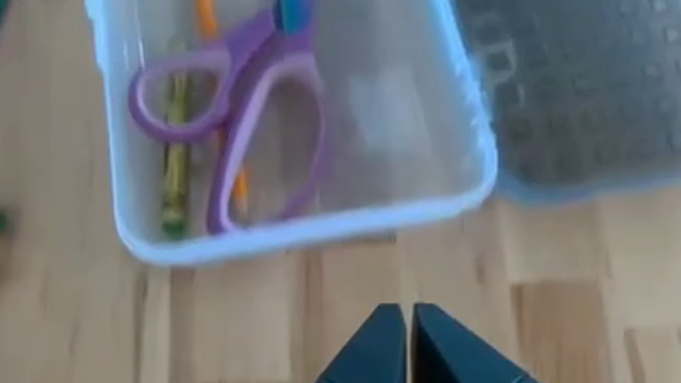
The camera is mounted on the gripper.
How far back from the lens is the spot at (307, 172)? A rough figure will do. ~23 centimetres
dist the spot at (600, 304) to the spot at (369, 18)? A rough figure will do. ~16 centimetres
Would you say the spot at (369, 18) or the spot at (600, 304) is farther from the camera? the spot at (369, 18)
